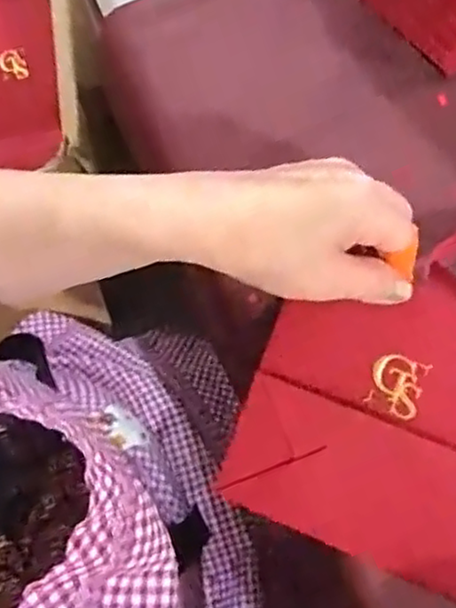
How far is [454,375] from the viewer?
0.35m

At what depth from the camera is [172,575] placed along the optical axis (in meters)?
0.30

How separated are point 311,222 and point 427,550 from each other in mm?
176

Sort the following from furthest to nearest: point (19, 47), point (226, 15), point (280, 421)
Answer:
point (19, 47), point (226, 15), point (280, 421)

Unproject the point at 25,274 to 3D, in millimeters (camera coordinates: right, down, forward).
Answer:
(-99, -15, 346)

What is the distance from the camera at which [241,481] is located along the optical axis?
0.37 m

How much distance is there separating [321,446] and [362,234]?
11.4cm

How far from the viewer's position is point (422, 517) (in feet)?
1.15

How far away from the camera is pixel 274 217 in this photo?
30.8 cm

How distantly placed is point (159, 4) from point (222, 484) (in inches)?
12.52

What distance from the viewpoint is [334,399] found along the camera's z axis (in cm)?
36.4

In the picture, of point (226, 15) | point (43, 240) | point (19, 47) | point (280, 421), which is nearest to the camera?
point (43, 240)

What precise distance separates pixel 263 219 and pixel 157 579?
158 millimetres

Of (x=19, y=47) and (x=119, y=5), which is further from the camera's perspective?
(x=19, y=47)

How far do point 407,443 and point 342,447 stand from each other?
0.108 ft

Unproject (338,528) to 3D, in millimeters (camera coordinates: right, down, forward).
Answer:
(57, 114, 360)

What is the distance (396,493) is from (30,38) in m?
0.61

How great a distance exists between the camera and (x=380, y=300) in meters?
0.35

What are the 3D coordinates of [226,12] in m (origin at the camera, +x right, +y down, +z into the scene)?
(0.000, -0.197, 0.464)

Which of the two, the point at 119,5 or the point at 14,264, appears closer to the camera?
the point at 14,264

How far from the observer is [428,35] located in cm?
42.0

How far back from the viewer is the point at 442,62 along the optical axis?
429 mm

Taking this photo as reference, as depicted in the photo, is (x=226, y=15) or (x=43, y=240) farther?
(x=226, y=15)
